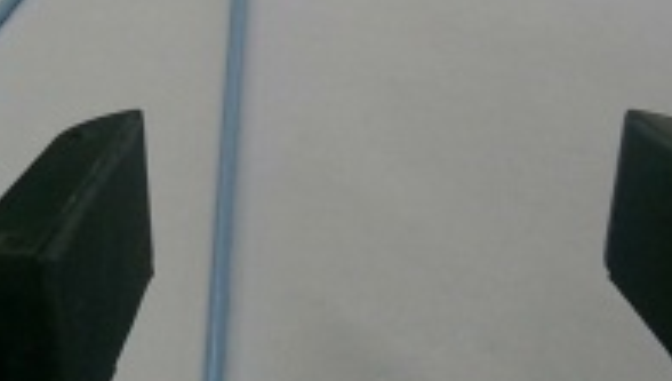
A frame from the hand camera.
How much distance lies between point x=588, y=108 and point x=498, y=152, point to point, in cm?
2.8 centimeters.

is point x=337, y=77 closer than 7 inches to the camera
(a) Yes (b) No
(b) No

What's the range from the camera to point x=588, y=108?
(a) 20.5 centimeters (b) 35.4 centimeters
(a) 20.5 centimeters

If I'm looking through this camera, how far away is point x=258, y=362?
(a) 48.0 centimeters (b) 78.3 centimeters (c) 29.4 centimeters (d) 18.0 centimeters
(d) 18.0 centimeters

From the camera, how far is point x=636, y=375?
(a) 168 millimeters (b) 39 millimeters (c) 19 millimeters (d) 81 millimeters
(a) 168 millimeters

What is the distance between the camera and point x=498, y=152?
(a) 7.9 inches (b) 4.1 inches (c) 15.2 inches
(a) 7.9 inches

